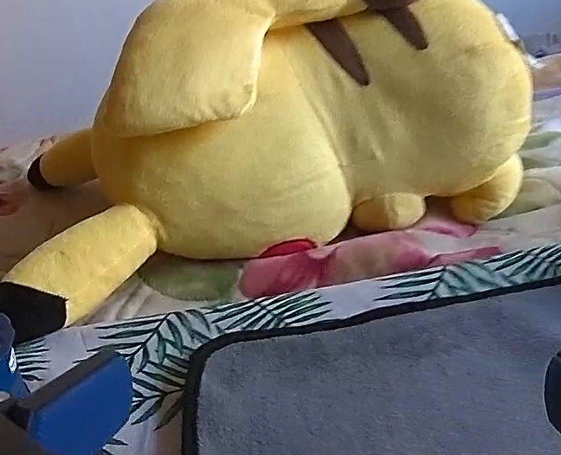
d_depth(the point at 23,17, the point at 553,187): 0.84 metres
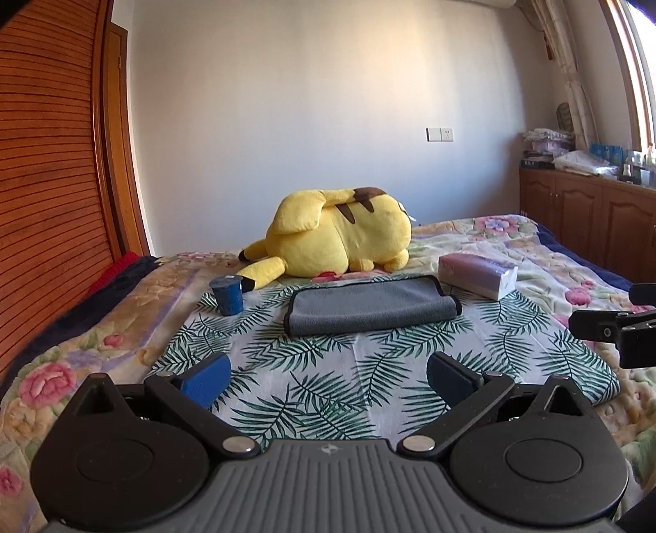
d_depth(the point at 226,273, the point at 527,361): 0.49 metres
